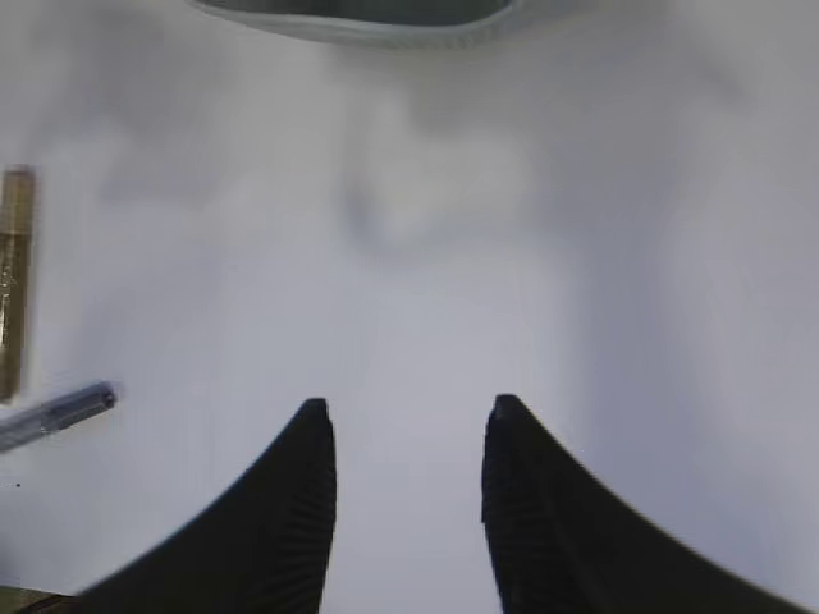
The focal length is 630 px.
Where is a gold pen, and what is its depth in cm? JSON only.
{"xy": [15, 282], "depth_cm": 34.4}
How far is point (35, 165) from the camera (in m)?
0.337
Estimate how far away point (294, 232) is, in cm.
32.3
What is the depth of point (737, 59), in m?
0.281
